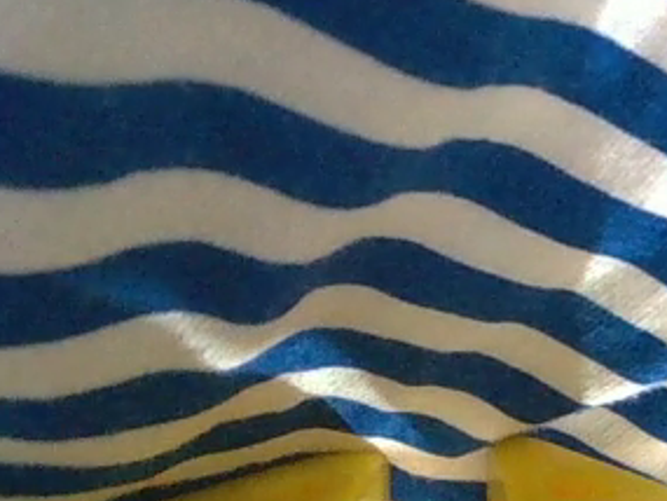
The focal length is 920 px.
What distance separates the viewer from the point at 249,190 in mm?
61

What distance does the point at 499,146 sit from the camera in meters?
0.066

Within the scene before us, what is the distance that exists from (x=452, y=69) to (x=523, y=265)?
0.022m

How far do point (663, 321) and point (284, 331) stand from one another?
3.3 cm

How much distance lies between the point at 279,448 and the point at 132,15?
0.146 ft

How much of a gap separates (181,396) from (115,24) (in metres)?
0.032

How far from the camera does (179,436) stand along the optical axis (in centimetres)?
7.4

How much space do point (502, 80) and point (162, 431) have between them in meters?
0.037

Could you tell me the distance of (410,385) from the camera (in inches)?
3.23

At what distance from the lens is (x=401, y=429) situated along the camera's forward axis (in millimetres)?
86

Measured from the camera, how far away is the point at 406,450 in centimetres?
8.8

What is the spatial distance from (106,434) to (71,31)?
3.2 centimetres

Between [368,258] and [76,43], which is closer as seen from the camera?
[76,43]

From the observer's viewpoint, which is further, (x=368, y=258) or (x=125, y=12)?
(x=368, y=258)

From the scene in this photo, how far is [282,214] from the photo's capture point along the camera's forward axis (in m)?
0.064

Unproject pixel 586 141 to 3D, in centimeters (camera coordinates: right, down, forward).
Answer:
(1.9, -0.8, 6.6)

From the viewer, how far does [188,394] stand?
0.071 meters

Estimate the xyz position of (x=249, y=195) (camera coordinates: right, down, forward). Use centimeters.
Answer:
(-0.5, -0.4, 6.1)

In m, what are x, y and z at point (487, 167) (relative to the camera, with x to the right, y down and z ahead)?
(0.011, -0.006, 0.067)

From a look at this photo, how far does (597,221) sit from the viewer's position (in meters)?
0.071

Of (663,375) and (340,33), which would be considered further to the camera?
(663,375)
